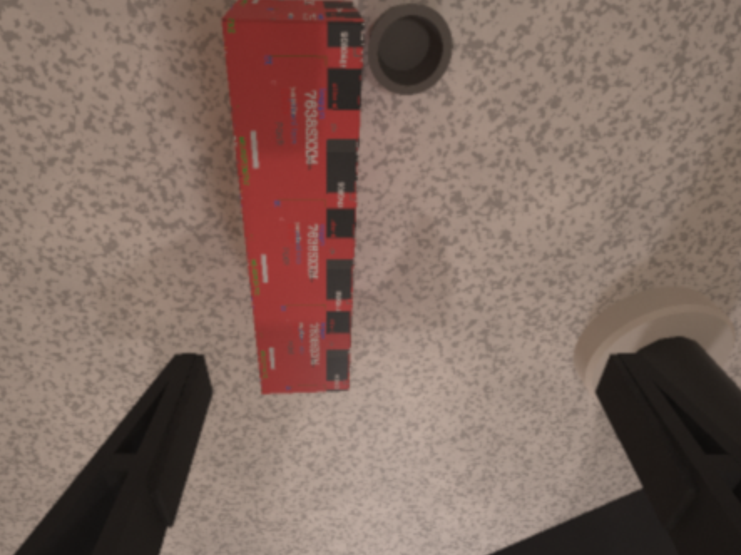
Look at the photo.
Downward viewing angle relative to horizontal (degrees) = 53
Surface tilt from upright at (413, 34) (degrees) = 90
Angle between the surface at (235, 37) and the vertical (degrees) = 89
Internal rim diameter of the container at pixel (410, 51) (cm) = 2.5
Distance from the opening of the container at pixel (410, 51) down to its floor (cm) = 1.6
